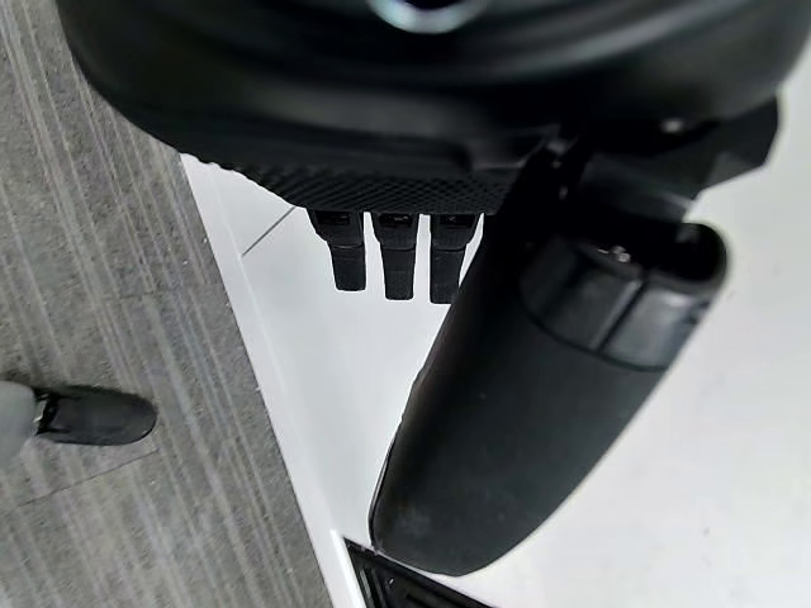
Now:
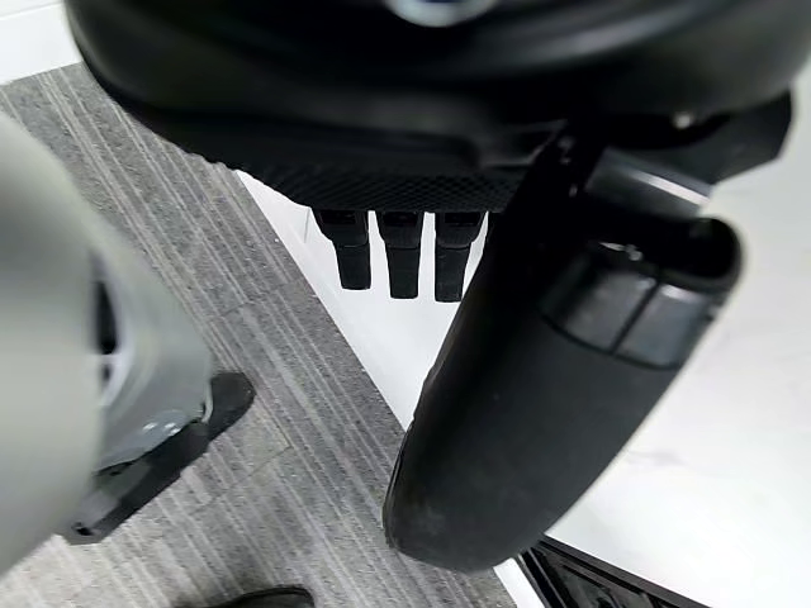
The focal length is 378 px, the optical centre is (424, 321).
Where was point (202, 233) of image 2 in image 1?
[125, 209]
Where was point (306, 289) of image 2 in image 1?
[221, 296]
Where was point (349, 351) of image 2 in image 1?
[248, 367]
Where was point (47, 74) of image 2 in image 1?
out of view
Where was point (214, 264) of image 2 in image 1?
[129, 243]
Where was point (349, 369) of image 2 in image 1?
[243, 384]
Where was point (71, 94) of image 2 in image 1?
[29, 26]
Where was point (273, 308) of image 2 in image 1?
[180, 305]
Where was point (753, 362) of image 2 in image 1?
hidden
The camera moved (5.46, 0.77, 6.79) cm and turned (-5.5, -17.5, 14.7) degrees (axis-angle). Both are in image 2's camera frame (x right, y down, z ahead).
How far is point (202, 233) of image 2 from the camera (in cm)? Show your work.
Match in image 1: (125, 209)
Lens distortion: small
Corrected for the turn = (125, 209) rotated by (5.5, 17.5, -14.7) degrees = (256, 247)
Shift in x = 256 − 202 = 54 px
Pixels from centre = 256 − 424 = -168 px
Depth = (focal length × move right − pixels from centre × move ahead) ÷ shift = (378 × 5.46 − (-168) × 6.79) ÷ 54 = (2063.88 − (-1140.72)) ÷ 54 = 3204.6 ÷ 54 = 59.3 cm
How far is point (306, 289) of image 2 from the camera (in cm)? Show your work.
Match in image 1: (221, 296)
Lens distortion: small
Corrected for the turn = (221, 296) rotated by (5.5, 17.5, -14.7) degrees = (347, 297)
Shift in x = 347 − 306 = 41 px
Pixels from centre = 347 − 424 = -77 px
Depth = (focal length × move right − pixels from centre × move ahead) ÷ shift = (378 × 5.46 − (-77) × 6.79) ÷ 41 = (2063.88 − (-522.83)) ÷ 41 = 2586.71 ÷ 41 = 63.1 cm
